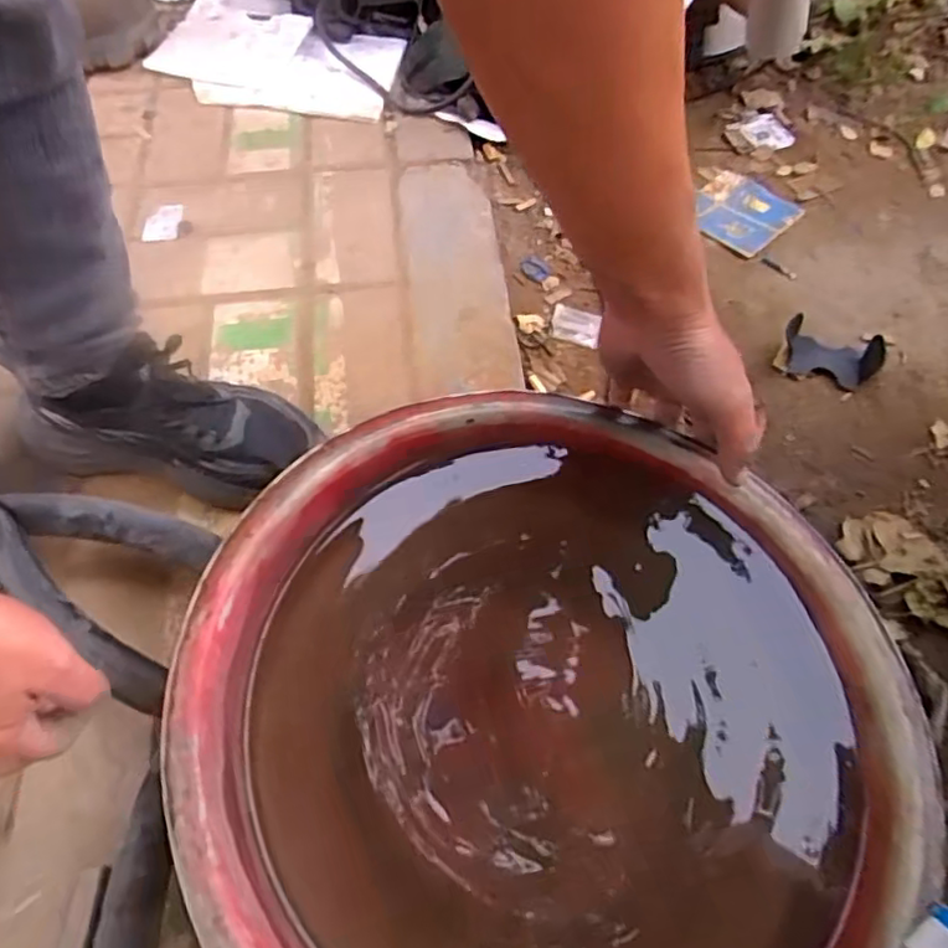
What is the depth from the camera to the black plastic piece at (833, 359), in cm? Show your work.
Opposite edges: (783, 342), (884, 367)
Real span across the view ≈ 10.4 cm
Apparent span = √((884 − 783)² + (367 − 342)²) = 104 px
Focal length ≈ 740 px
Distance from the camera = focal length × real span / apparent span = 740 × 10.4 / 104 = 74.0 cm
